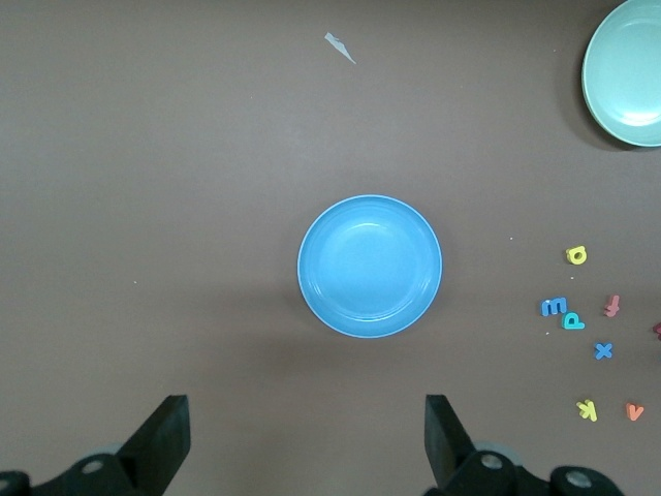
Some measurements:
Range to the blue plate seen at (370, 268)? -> 56.3 centimeters
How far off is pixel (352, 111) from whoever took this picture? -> 54.3 centimeters
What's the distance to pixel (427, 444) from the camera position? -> 14.6 centimeters
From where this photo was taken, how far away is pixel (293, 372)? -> 58.6 centimeters
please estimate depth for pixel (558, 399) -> 60.5 centimeters
